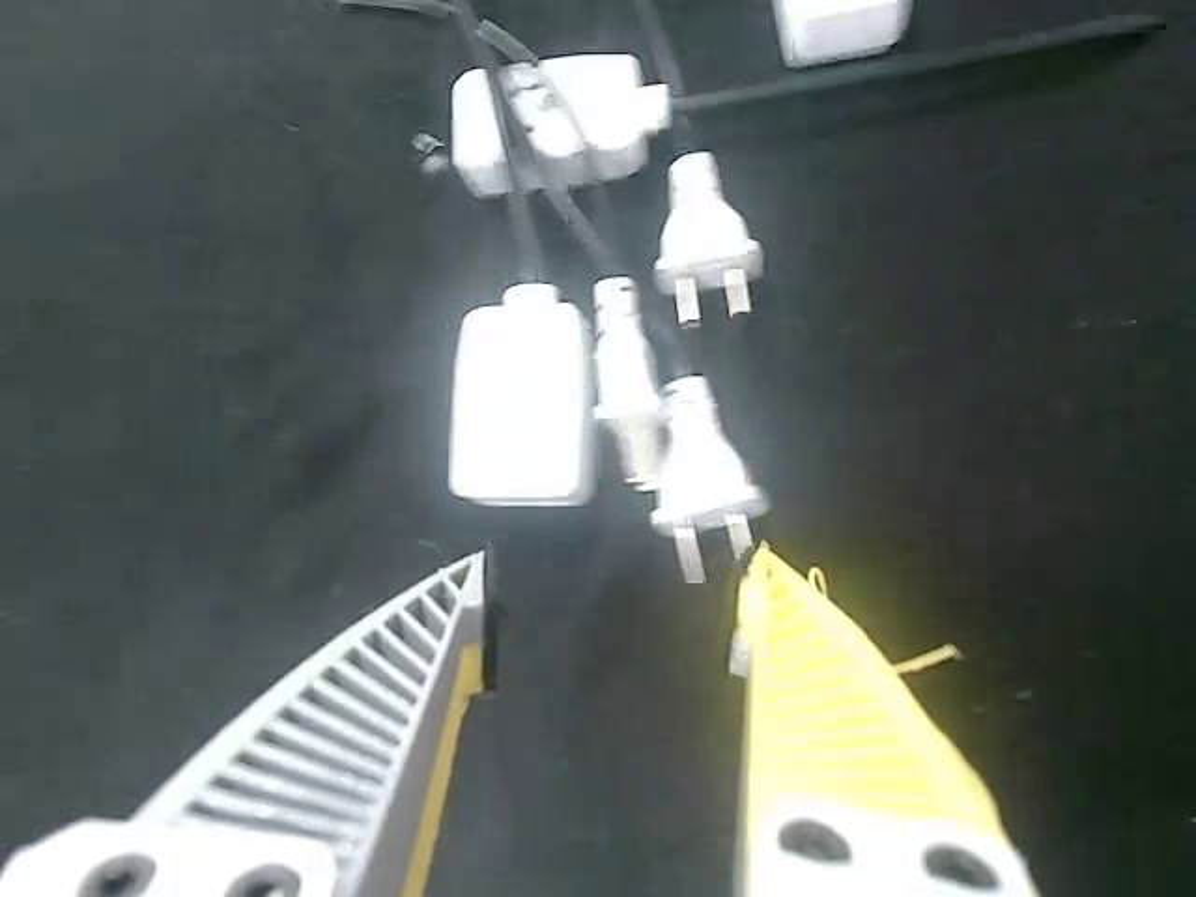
1. Is the white socket block near (522, 400)'s width bigger than 2cm? Answer in JSON.
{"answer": true}
2. Checking: how far is the white socket block near (522, 400) from the white adapter near (561, 111)? (in centimetres) No need to be exact. Answer in JSON.
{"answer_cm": 8}
